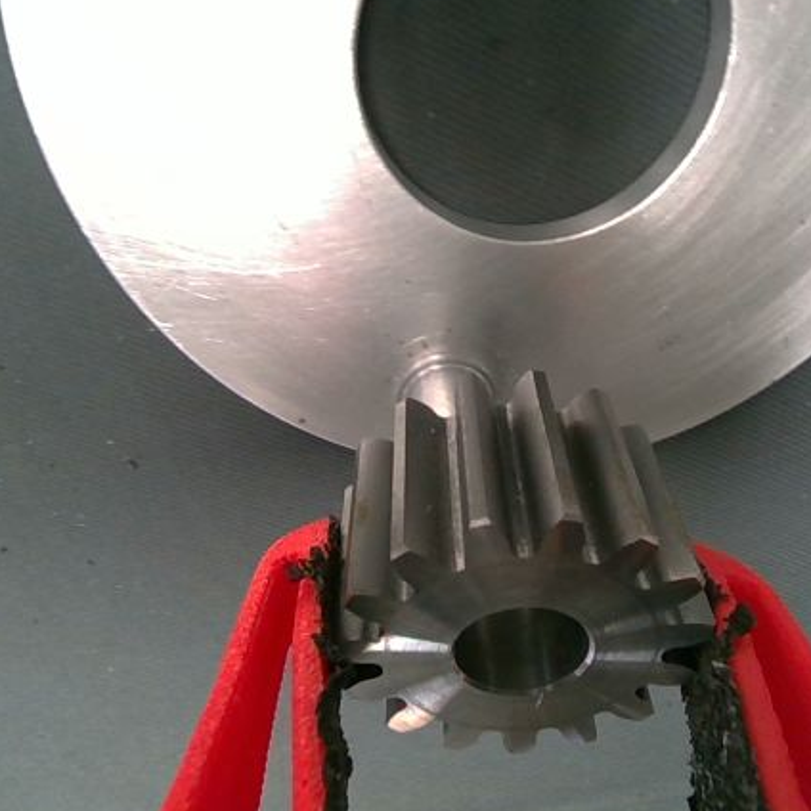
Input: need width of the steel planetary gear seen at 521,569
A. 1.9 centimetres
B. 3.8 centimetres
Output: B. 3.8 centimetres
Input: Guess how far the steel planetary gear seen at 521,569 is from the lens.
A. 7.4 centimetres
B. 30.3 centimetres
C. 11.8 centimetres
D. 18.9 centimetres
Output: A. 7.4 centimetres
